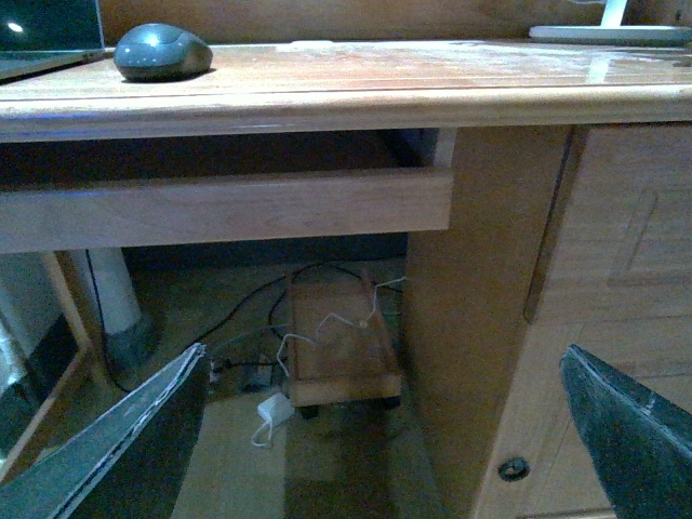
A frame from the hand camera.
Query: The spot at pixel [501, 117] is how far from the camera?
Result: Approximately 30.6 centimetres.
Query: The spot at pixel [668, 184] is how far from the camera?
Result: Approximately 36.5 centimetres.
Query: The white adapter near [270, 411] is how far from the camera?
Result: Approximately 106.8 centimetres.
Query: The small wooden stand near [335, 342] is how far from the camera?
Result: Approximately 120.1 centimetres.
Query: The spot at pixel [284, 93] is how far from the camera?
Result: Approximately 29.4 centimetres.
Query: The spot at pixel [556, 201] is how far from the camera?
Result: Approximately 38.3 centimetres.
